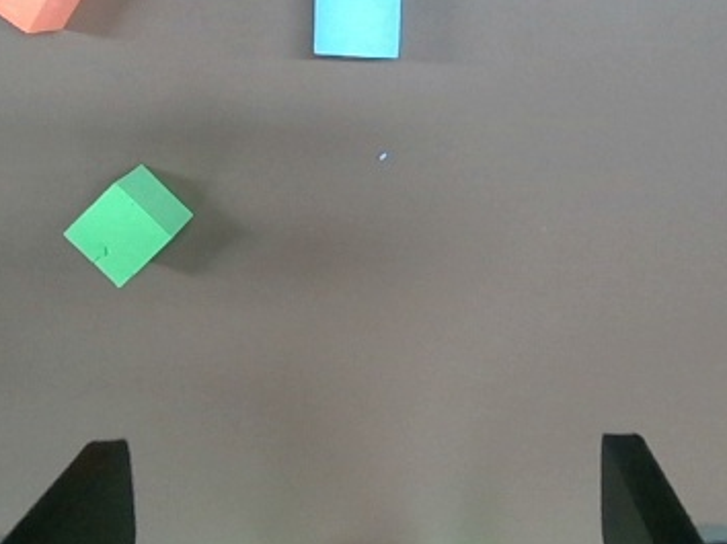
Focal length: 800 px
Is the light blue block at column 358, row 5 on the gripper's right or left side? left
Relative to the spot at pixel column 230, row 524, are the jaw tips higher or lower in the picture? higher
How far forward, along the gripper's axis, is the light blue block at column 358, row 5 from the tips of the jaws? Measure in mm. 420
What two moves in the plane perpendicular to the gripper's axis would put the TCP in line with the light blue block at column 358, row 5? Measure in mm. 29 left, then 123 up
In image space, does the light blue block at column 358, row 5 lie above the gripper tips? yes
